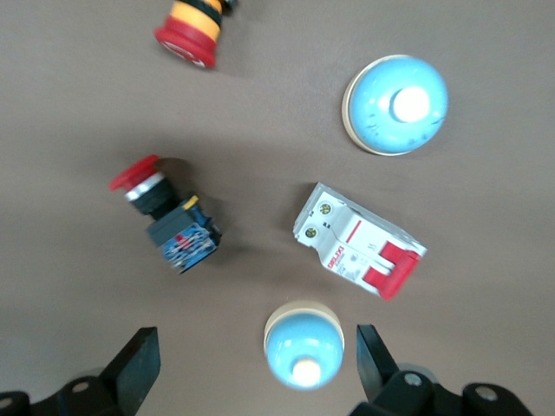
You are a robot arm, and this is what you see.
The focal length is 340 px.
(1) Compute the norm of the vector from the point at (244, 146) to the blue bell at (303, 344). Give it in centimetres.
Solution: approximately 15 cm
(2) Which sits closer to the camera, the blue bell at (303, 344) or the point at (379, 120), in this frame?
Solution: the point at (379, 120)
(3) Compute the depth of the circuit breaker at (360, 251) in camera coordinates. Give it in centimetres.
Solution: approximately 19 cm
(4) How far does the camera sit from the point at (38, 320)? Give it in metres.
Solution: approximately 0.27 m
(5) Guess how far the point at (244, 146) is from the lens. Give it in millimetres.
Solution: approximately 237 mm
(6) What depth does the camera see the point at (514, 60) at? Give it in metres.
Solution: approximately 0.22 m
